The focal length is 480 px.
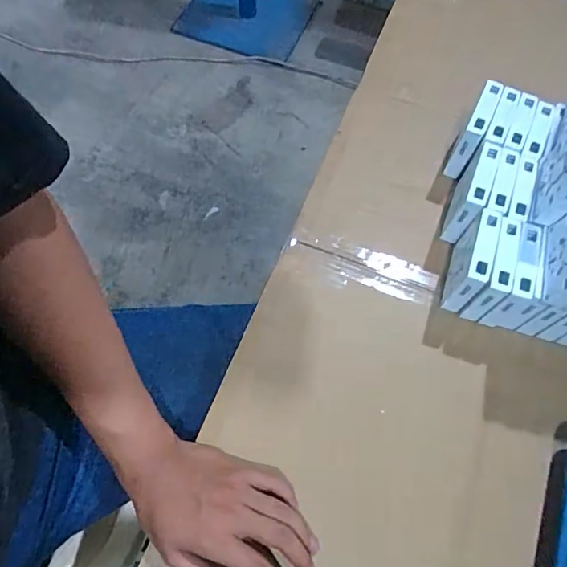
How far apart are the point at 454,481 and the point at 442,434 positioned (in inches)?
1.77

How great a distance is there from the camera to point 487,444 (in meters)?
0.486

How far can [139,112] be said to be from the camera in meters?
1.635

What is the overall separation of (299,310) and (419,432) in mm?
178

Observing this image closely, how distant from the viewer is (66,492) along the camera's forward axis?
442mm

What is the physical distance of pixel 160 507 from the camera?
0.415m

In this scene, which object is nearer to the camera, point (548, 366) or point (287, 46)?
point (548, 366)

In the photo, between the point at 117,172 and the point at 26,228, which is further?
the point at 117,172

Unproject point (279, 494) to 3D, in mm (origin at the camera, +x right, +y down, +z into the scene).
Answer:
(-3, 193, 442)

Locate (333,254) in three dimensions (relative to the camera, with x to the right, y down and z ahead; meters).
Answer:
(0.060, -0.035, 0.572)

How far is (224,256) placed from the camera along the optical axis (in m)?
1.408

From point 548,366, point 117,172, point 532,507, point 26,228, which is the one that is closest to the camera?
point 26,228

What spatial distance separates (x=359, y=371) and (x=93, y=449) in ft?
0.891

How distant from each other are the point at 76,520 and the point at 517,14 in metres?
0.873

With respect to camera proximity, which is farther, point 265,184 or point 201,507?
point 265,184

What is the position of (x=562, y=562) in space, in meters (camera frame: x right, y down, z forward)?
(0.249, 0.249, 0.429)

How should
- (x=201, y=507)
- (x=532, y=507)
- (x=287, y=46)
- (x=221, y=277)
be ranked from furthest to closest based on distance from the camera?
(x=287, y=46) > (x=221, y=277) > (x=532, y=507) > (x=201, y=507)

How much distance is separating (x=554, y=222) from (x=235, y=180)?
1149 millimetres

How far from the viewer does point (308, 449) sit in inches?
19.14

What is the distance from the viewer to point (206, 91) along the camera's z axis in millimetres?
1664

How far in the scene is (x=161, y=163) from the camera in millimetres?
1553

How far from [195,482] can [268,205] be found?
112.6 cm

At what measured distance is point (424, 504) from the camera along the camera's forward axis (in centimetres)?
47.4
